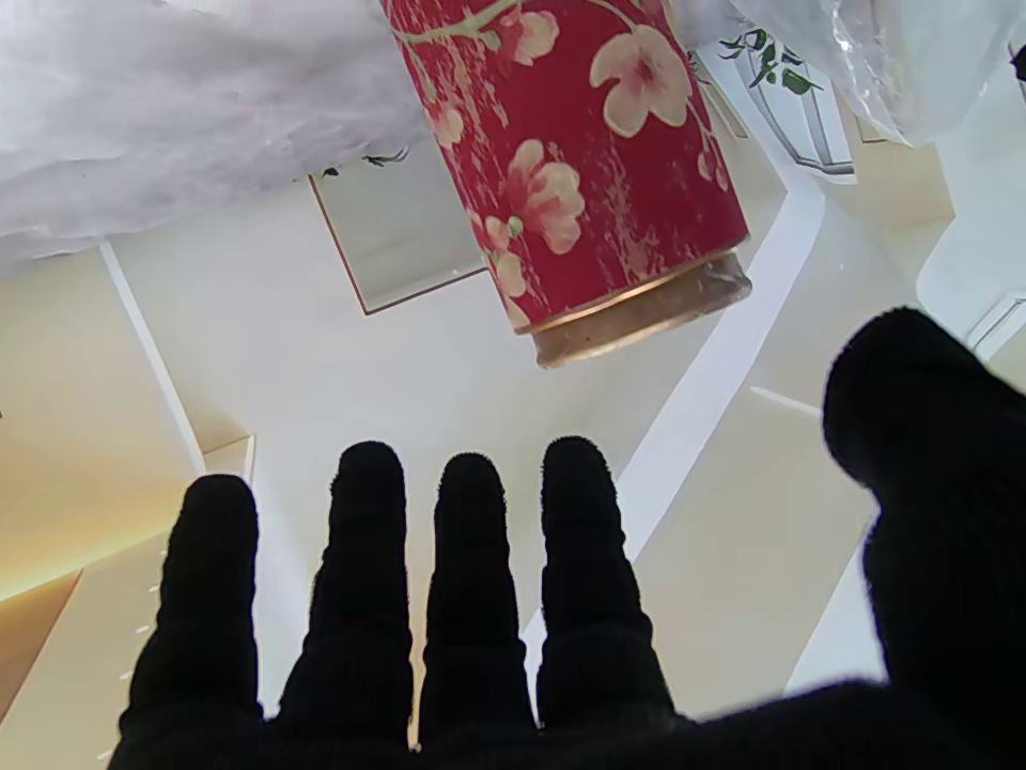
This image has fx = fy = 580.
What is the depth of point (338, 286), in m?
0.49
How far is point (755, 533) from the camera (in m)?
0.55
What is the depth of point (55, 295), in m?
0.45
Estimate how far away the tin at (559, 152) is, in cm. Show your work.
Physical size ≈ 9.6 cm
Opposite edges: (456, 189), (703, 101)
Apparent size = √((703 − 456)² + (189 − 101)²) = 262 px
Depth = focal length × physical size ÷ apparent size = 580 × 9.6 ÷ 262 = 21.3 cm
